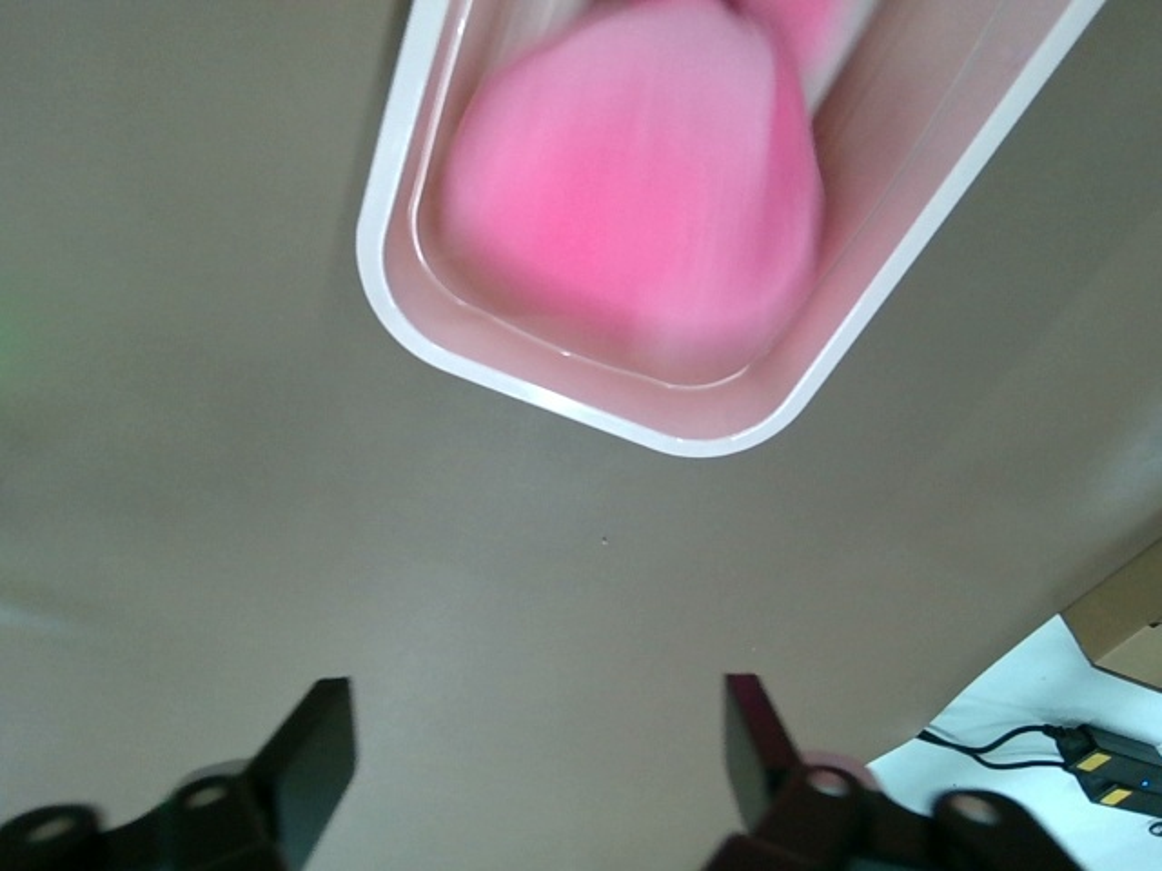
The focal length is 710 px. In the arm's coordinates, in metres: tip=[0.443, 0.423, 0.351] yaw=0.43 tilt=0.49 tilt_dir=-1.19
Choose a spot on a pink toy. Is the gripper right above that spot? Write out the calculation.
Pink toy: at (630, 182)
Where the gripper would land: (569, 293)
Gap right in the picture ≈ 0.030 m
Gap up in the picture ≈ 0.052 m
Picture right, in the arm's axes = (cos(yaw), sin(yaw)) = (cos(0.43), sin(0.43)) = (0.909, 0.417)
Picture up, in the arm's axes = (-sin(yaw), cos(yaw)) = (-0.417, 0.909)
Move = gap right * picture right + gap up * picture up = 0.030 * (0.909, 0.417) + 0.052 * (-0.417, 0.909) = (0.006, 0.060) m
Target = tip + move = (0.443, 0.423) + (0.006, 0.060) = (0.449, 0.483) m
Length of the move = sqrt(0.006^2 + 0.060^2) = 0.060 m
Lined up (within 0.02 m)? 0.060 >= 0.02, so no
